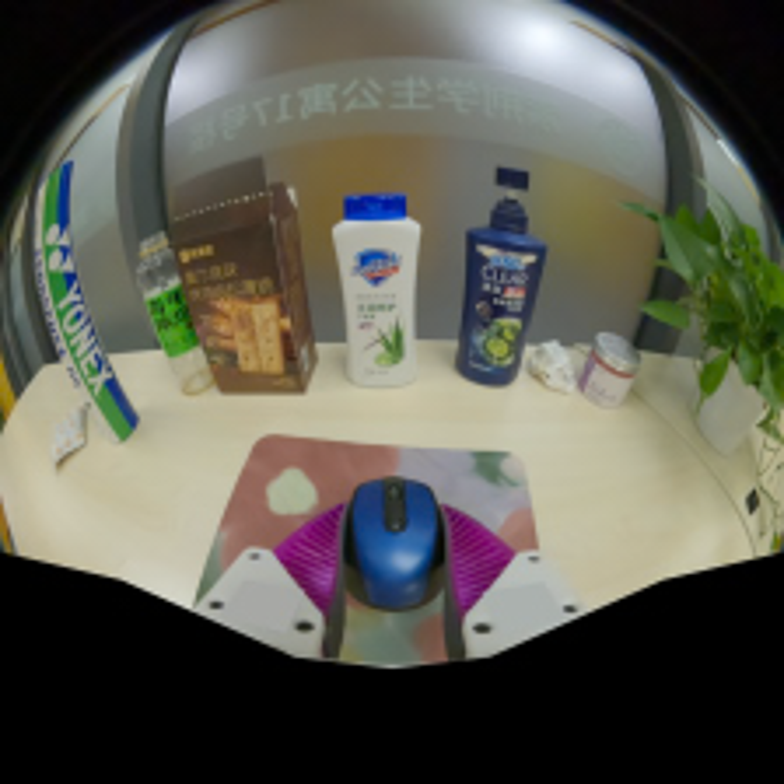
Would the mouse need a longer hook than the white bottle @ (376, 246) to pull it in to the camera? No.
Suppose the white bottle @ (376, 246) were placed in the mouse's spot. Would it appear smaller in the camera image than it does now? No.
